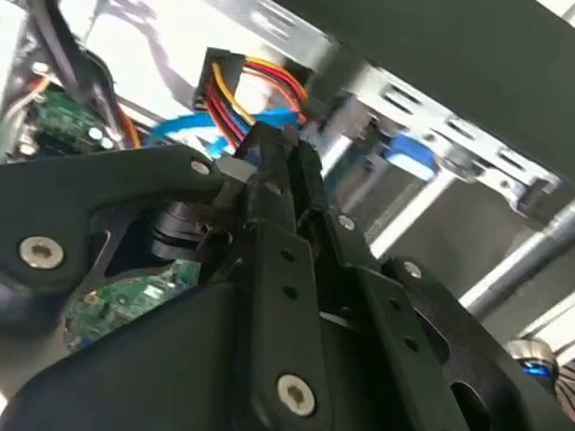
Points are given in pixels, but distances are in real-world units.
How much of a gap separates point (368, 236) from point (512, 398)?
0.11 meters

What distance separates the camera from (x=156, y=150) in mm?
105

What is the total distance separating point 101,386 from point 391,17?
0.12 m

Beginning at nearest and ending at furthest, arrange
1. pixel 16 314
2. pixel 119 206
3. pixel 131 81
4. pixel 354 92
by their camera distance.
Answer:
pixel 16 314 < pixel 119 206 < pixel 354 92 < pixel 131 81

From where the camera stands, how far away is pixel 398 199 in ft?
0.63

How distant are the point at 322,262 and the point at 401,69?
0.06 m

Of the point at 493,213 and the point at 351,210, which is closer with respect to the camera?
the point at 351,210

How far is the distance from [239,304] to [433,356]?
0.04 metres

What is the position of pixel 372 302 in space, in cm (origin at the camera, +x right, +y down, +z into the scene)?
(1.6, 1.6, 9.4)

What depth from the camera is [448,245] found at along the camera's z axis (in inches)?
10.04

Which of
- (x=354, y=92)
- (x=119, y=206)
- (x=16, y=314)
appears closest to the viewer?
(x=16, y=314)

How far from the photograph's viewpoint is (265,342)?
69mm

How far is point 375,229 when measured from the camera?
0.659ft

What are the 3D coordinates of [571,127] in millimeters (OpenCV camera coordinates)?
(87, -27, 152)

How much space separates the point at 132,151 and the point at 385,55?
0.08 m

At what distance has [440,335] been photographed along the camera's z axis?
4.15 inches

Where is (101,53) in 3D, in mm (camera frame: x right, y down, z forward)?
(-125, -108, 307)

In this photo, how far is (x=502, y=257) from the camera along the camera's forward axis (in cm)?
19.6

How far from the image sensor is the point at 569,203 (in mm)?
175

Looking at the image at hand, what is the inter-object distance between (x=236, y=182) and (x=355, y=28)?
0.185 feet

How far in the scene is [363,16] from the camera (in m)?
0.13

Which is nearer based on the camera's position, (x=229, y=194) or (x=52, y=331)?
(x=52, y=331)
